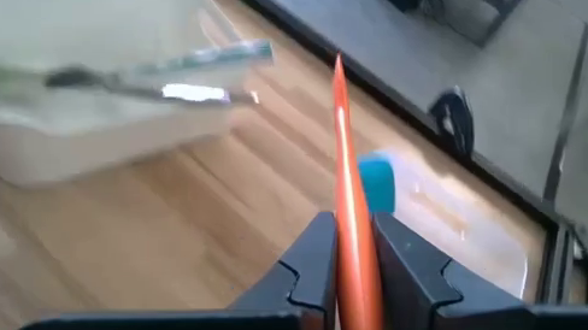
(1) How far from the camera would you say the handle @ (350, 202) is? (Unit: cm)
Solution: 10.2 cm.
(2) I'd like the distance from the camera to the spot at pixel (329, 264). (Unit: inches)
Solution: 2.9 in.
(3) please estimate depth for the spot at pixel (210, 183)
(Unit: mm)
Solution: 336 mm.
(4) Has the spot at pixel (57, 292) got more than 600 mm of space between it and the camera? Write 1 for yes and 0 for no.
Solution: 0
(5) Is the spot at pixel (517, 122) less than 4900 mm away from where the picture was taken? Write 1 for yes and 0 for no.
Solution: 1
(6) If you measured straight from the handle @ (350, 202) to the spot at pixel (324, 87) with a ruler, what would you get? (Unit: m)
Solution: 0.381 m.
